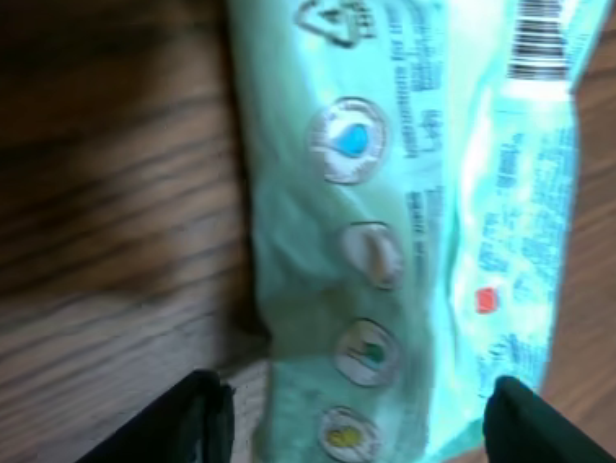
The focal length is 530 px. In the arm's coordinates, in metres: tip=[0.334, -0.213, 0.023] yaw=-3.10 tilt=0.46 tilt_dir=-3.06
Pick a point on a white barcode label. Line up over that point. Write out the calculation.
White barcode label: at (536, 56)
Spot straight below the gripper: (341, 393)
Gap right in the image ~ 0.043 m
Gap up in the image ~ 0.056 m
Image right, in the arm's axes = (cos(yaw), sin(yaw)) = (cos(-3.10), sin(-3.10)) = (-0.999, -0.042)
Image up, in the arm's axes = (-sin(yaw), cos(yaw)) = (0.042, -0.999)
Move = gap right * image right + gap up * image up = 0.043 * (-0.999, -0.042) + 0.056 * (0.042, -0.999) = (-0.041, -0.058) m
Goal = tip + move = (0.334, -0.213) + (-0.041, -0.058) = (0.293, -0.271) m
Length of the move = sqrt((-0.041)**2 + (-0.058)**2) = 0.071 m
Already lined up (within 0.02 m)? 0.071 >= 0.02, so no
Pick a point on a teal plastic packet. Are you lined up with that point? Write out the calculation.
Teal plastic packet: at (418, 23)
Spot straight below the gripper: (341, 393)
Gap right in the image ~ 0.017 m
Gap up in the image ~ 0.063 m
Image right, in the arm's axes = (cos(yaw), sin(yaw)) = (cos(-3.10), sin(-3.10)) = (-0.999, -0.042)
Image up, in the arm's axes = (-sin(yaw), cos(yaw)) = (0.042, -0.999)
Move = gap right * image right + gap up * image up = 0.017 * (-0.999, -0.042) + 0.063 * (0.042, -0.999) = (-0.014, -0.064) m
Goal = tip + move = (0.334, -0.213) + (-0.014, -0.064) = (0.320, -0.277) m
Length of the move = sqrt((-0.014)**2 + (-0.064)**2) = 0.066 m
Lined up (within 0.02 m)? 0.066 >= 0.02, so no
